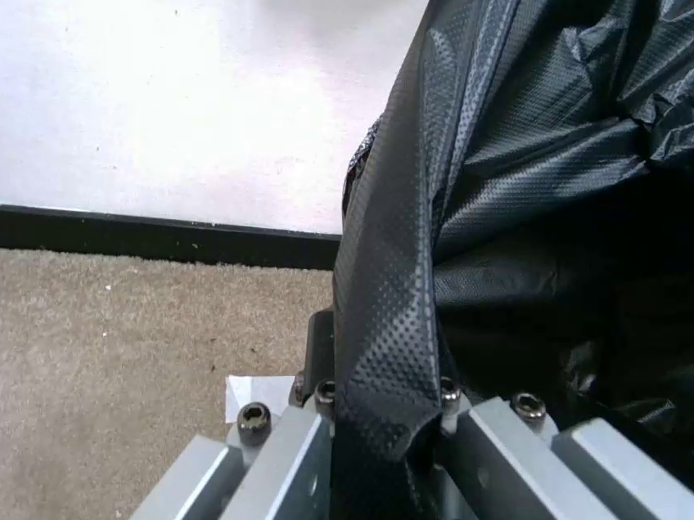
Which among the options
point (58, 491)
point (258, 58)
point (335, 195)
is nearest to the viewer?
point (58, 491)

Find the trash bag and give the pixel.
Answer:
(389, 298)

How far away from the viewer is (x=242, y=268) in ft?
2.017

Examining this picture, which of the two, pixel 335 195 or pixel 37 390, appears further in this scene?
pixel 335 195

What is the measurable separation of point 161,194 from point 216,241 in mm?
90

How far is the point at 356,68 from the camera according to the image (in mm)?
503

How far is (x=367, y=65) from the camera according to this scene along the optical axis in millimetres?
503

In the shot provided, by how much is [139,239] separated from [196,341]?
14.9 centimetres

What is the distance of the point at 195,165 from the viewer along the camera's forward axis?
1.743 ft

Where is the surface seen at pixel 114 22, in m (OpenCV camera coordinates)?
(-0.254, -0.196, 0.430)

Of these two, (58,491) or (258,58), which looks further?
(258,58)

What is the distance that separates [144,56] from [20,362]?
0.304 m

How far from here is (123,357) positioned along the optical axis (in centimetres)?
48.3

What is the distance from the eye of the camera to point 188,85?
478mm

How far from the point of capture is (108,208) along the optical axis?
0.538 m

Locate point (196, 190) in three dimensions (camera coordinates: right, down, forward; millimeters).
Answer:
(-210, -73, 549)

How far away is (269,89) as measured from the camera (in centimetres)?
49.8

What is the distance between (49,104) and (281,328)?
1.153 feet
